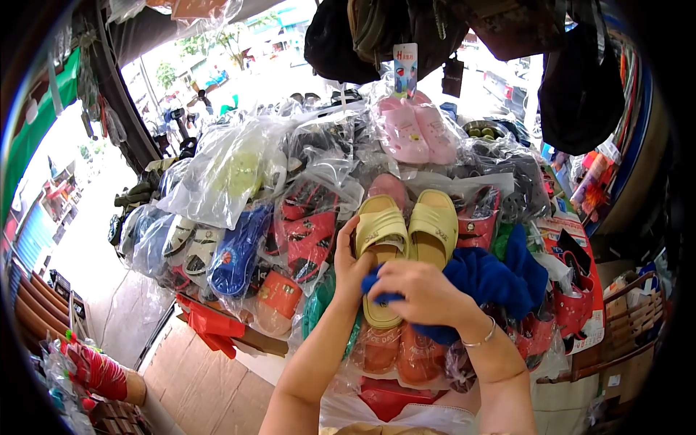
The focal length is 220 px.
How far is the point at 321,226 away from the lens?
0.450 meters

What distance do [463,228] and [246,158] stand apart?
1.861ft

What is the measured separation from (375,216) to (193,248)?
45.5 centimetres

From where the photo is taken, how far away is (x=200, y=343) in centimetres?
106.1

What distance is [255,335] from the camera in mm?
715

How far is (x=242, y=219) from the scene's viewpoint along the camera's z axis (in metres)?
0.475

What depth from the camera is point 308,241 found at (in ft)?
1.415

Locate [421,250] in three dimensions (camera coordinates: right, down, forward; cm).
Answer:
(15.2, 5.9, 40.0)

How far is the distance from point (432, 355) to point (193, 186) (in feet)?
2.382

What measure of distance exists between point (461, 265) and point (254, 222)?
420mm

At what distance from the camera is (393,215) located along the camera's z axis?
38.8 centimetres

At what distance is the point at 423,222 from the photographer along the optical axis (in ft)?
1.195

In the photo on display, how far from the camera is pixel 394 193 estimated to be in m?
0.498

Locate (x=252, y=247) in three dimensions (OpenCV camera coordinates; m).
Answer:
(-0.192, 0.061, 0.453)

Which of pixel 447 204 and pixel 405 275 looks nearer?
pixel 405 275

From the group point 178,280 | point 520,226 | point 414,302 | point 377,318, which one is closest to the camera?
point 414,302

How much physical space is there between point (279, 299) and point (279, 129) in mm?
425

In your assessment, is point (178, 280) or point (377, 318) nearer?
point (377, 318)

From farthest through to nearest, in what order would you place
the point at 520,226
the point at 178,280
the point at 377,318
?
1. the point at 178,280
2. the point at 520,226
3. the point at 377,318

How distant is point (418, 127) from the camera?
0.502 metres

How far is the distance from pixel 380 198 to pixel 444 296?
0.245 metres

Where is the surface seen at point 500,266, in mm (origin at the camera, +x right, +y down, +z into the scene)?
(265, 78, 296)

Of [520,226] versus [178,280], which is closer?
[520,226]
